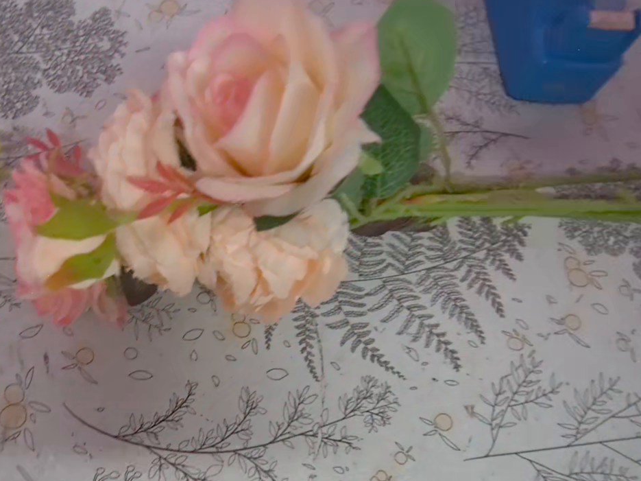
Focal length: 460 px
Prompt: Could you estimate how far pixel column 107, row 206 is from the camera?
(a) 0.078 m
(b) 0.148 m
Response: b

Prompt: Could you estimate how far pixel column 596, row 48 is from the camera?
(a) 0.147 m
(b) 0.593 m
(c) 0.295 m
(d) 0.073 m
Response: c

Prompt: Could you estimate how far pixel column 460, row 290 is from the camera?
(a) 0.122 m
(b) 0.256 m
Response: b

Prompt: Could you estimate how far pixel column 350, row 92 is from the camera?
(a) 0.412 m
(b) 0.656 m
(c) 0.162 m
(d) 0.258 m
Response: c

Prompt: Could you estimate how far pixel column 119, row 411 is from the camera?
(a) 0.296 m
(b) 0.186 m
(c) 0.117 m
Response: b

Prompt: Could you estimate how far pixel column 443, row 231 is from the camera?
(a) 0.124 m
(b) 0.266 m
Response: b

